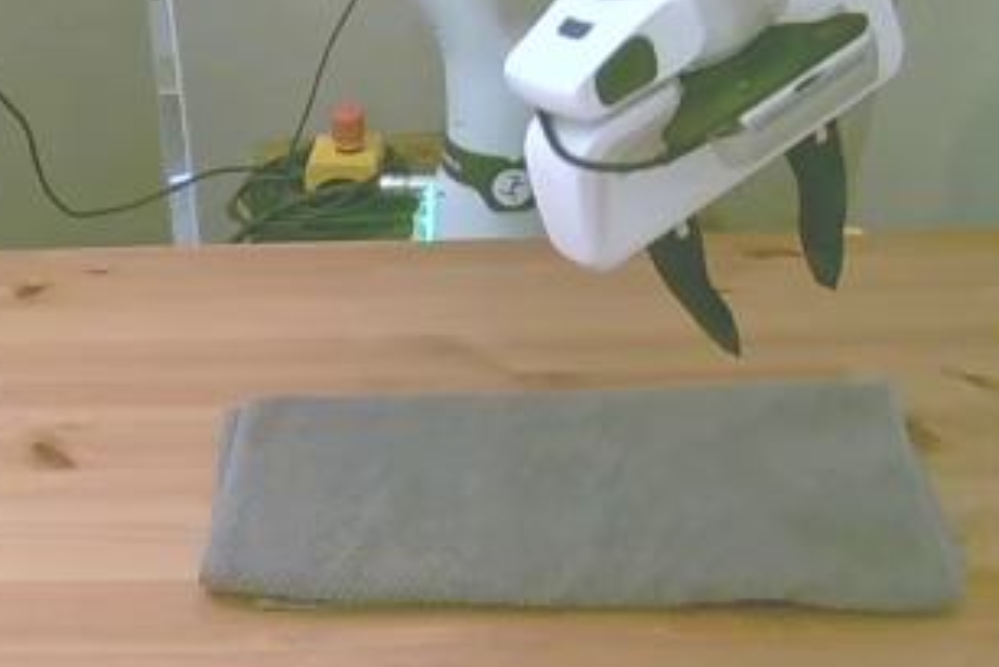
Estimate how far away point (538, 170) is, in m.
0.595
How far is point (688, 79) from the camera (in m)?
0.580
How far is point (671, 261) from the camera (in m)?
0.642
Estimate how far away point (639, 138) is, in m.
0.588
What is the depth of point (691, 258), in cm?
63.1
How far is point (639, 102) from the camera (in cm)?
56.6
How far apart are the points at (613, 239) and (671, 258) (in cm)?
5.5
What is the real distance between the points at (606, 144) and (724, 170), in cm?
7.1
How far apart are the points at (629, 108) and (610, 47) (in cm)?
3.1
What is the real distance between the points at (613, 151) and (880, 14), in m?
0.153
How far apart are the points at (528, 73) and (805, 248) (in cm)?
20.7
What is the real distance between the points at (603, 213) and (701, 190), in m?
0.055
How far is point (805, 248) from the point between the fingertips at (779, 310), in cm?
3.6
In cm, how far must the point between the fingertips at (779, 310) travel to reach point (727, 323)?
4.5
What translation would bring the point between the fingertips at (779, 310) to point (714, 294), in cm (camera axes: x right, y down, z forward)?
-4.6, -0.7, -3.6
